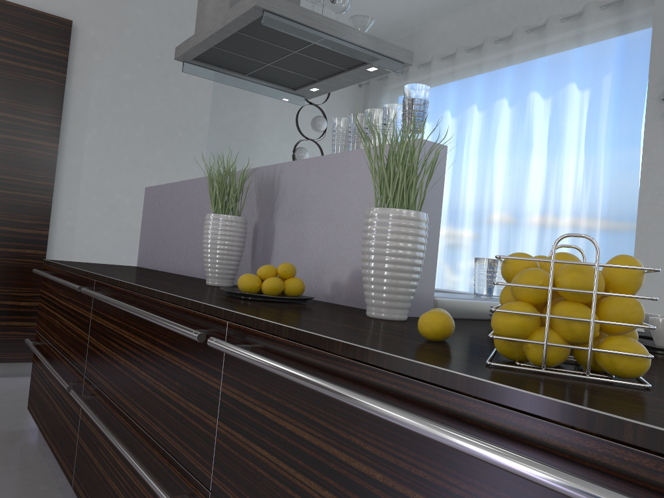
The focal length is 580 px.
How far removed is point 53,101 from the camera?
13.1ft

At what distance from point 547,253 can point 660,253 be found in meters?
0.88

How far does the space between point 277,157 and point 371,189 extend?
182 inches

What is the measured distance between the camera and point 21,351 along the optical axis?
3.91 meters

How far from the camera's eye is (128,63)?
14.2 ft

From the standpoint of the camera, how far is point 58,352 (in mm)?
2433

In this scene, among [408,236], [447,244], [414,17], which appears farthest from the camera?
[414,17]

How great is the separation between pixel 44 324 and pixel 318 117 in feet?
11.3

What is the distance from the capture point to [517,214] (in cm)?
472

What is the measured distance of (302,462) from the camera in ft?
2.93

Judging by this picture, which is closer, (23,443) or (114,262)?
(23,443)

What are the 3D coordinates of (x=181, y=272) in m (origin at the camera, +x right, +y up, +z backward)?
(-0.69, -0.11, -2.65)

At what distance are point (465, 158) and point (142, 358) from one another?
425 cm

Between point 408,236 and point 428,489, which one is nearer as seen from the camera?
point 428,489

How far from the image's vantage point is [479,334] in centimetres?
113

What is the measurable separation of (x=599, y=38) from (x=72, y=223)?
13.4 feet

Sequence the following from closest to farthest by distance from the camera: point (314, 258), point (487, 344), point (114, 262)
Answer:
point (487, 344), point (314, 258), point (114, 262)

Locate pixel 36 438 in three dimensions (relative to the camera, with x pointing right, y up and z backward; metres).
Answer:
(-1.42, -0.91, -2.76)

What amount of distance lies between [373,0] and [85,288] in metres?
4.45

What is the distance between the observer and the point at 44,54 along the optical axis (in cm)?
394

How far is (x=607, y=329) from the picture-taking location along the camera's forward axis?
0.72 meters

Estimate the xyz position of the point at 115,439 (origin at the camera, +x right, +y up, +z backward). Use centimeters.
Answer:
(-57, -51, -152)
